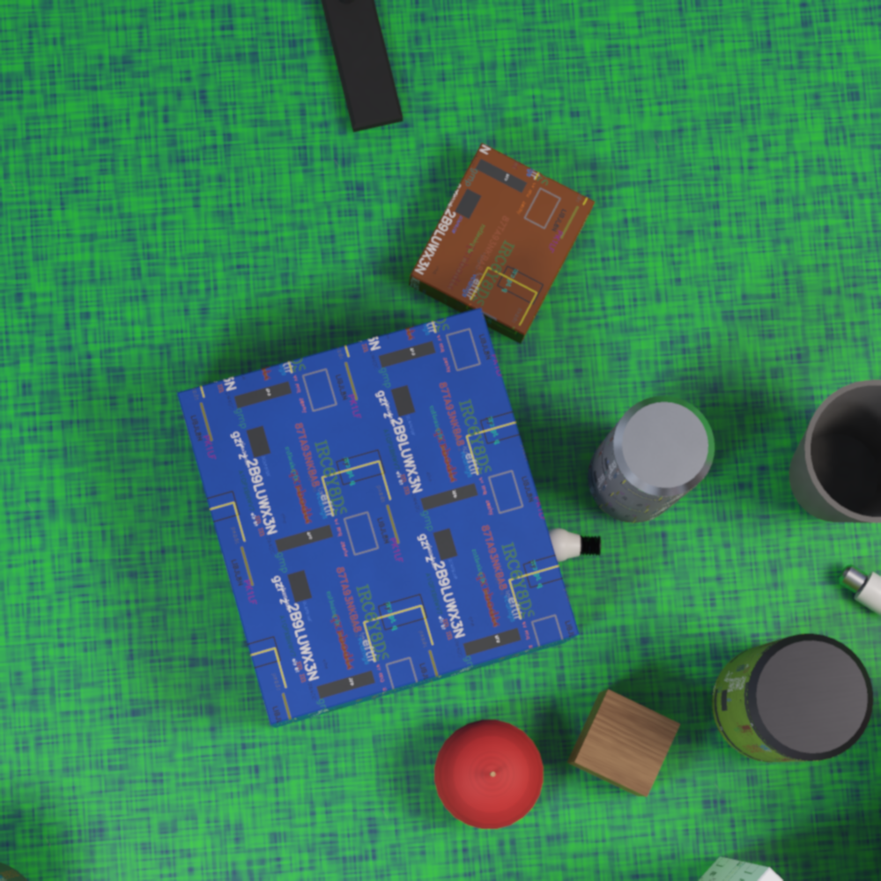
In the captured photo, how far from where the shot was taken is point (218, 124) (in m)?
1.329

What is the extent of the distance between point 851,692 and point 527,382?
0.887 feet

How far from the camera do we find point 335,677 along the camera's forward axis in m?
1.200

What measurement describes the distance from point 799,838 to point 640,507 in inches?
8.60

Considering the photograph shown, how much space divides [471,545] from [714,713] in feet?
0.601

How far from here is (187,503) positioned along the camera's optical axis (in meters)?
1.295

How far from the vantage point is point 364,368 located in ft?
4.017

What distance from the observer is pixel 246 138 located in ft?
4.357

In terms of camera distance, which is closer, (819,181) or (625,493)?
(625,493)

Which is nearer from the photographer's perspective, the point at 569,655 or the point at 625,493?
the point at 625,493

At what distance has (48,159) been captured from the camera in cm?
132.1

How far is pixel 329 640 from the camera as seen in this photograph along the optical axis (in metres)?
1.202

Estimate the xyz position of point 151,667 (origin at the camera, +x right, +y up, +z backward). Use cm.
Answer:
(-16.4, -12.8, -128.1)

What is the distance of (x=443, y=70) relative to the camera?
1.339m

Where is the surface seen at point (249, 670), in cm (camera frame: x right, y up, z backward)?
(-10.8, -13.0, -128.3)

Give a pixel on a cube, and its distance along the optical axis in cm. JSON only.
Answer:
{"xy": [623, 743], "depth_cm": 124.2}

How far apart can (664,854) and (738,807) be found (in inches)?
1.96

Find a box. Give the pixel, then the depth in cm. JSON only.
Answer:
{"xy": [500, 242], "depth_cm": 129.6}
